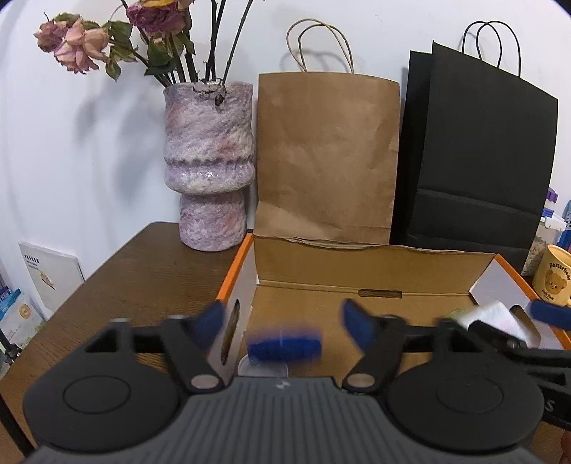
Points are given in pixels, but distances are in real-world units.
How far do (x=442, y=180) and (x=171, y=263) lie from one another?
0.386 m

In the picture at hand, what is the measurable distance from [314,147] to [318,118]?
0.135 feet

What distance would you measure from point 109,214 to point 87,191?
0.286 ft

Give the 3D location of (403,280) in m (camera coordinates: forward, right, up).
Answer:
(0.303, 0.147, -0.052)

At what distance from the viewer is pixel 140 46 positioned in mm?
275

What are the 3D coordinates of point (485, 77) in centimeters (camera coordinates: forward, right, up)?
(22.5, 26.5, 21.1)

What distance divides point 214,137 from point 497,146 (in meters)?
0.378

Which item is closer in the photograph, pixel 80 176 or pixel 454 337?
pixel 454 337

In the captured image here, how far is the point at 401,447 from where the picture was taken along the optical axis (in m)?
0.036

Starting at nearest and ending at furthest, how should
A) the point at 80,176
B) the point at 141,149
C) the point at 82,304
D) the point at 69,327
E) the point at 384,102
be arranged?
the point at 69,327 < the point at 82,304 < the point at 384,102 < the point at 141,149 < the point at 80,176

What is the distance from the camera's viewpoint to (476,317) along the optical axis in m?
0.151

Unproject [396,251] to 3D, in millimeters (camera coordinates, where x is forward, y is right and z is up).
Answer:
(286, 129, -15)

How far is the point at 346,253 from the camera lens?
293 millimetres

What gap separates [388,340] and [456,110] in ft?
1.043

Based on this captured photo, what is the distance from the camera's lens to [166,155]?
0.322 m

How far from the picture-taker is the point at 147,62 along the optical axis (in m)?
0.257

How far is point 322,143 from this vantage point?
13.56 inches

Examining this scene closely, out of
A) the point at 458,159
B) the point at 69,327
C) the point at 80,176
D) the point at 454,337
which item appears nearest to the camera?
the point at 454,337

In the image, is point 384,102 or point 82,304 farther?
point 384,102

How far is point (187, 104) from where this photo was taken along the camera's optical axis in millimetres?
278

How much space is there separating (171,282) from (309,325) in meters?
0.180

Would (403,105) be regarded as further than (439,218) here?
Yes

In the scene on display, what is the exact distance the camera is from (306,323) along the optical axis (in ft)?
0.876
